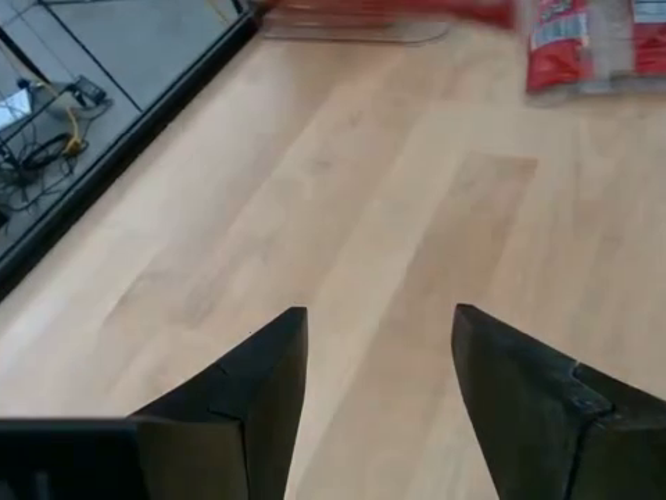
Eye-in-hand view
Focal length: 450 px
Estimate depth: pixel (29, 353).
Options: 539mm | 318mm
318mm
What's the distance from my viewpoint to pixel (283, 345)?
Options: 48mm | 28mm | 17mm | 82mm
82mm
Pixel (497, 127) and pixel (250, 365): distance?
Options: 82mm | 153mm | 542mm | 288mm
288mm
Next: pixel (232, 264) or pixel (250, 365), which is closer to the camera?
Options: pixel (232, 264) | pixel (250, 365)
pixel (250, 365)
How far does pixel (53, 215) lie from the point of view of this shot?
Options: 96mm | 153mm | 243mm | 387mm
387mm
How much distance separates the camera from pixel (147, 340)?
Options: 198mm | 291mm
291mm
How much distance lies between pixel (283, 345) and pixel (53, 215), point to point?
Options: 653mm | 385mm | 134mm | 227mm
385mm
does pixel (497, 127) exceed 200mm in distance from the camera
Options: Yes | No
Yes
